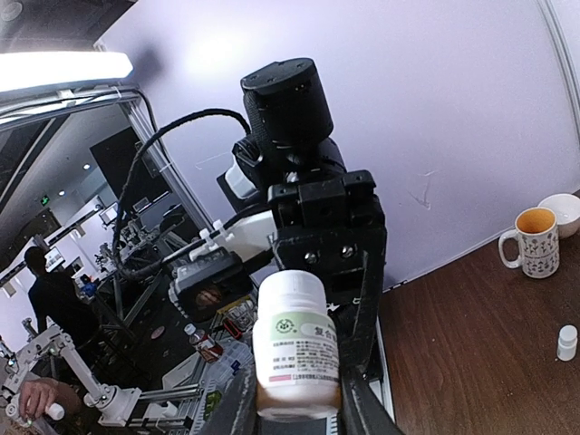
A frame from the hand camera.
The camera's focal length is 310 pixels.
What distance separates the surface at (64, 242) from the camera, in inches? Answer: Approx. 117.2 in.
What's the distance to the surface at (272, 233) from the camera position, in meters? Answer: Approx. 0.206 m.
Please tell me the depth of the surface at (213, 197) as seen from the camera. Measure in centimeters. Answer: Approx. 73.4 cm.
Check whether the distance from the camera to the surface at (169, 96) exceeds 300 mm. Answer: Yes.
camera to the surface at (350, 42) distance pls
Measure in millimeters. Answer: Approx. 565 mm.
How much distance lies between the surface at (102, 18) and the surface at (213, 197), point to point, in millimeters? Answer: Approx. 2823 mm.
